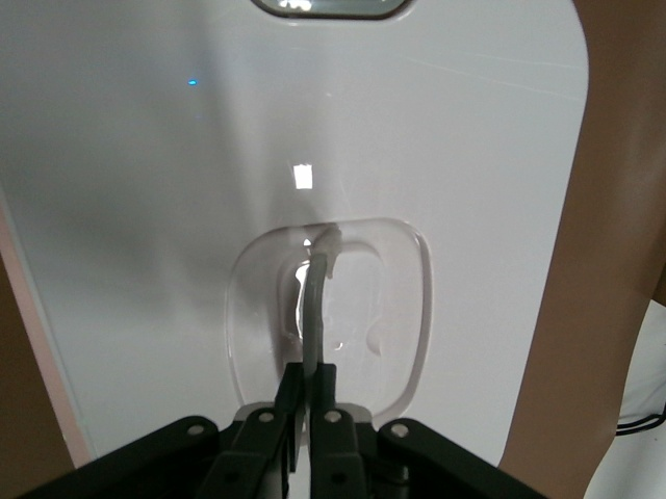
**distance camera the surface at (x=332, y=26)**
5.9 inches

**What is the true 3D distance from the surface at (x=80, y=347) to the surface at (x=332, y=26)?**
6.7 inches

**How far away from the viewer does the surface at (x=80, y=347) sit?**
7.0 inches

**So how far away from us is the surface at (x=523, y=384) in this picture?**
19.2 inches

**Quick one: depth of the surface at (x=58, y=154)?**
5.8 inches

